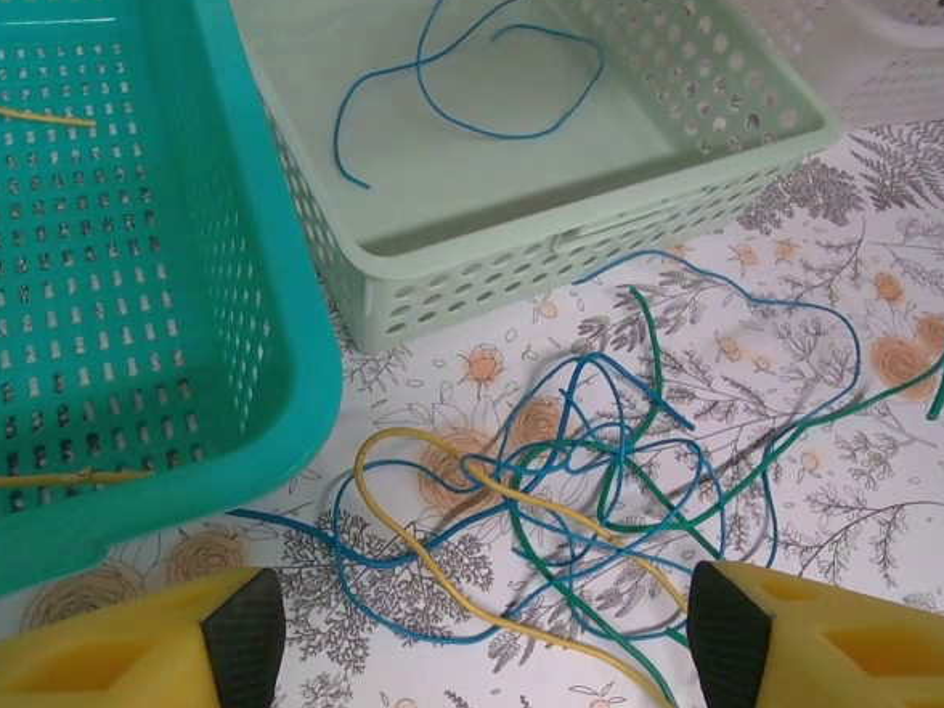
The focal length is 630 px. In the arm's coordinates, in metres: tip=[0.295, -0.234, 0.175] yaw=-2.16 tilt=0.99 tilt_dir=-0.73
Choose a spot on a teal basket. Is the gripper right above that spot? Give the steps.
Teal basket: pixel (142, 321)
Going straight down, the gripper lands at: (396, 672)
Offset right in the picture ≈ -0.117 m
Offset up in the picture ≈ 0.135 m
Picture right, in the arm's axes = (cos(yaw), sin(yaw)) = (cos(-2.16), sin(-2.16)) = (-0.556, -0.831)
Picture up, in the arm's axes = (-sin(yaw), cos(yaw)) = (0.831, -0.556)
Move = offset right × picture right + offset up × picture up = -0.117 × (-0.556, -0.831) + 0.135 × (0.831, -0.556) = (0.177, 0.022) m
Target = tip + move = (0.295, -0.234) + (0.177, 0.022) = (0.472, -0.212) m
Length of the move = √(0.177² + 0.022²) = 0.178 m
Lined up (within 0.02 m)? 0.178 ≥ 0.02, so no
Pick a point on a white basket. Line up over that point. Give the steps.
White basket: pixel (888, 48)
Going straight down, the gripper lands at: (396, 672)
Offset right in the picture ≈ 0.231 m
Offset up in the picture ≈ 0.283 m
Picture right, in the arm's axes = (cos(yaw), sin(yaw)) = (cos(-2.16), sin(-2.16)) = (-0.556, -0.831)
Picture up, in the arm's axes = (-sin(yaw), cos(yaw)) = (0.831, -0.556)
Move = offset right × picture right + offset up × picture up = 0.231 × (-0.556, -0.831) + 0.283 × (0.831, -0.556) = (0.107, -0.349) m
Target = tip + move = (0.295, -0.234) + (0.107, -0.349) = (0.402, -0.583) m
Length of the move = √(0.107² + (-0.349)²) = 0.365 m
Already lined up (within 0.02 m)? 0.365 ≥ 0.02, so no
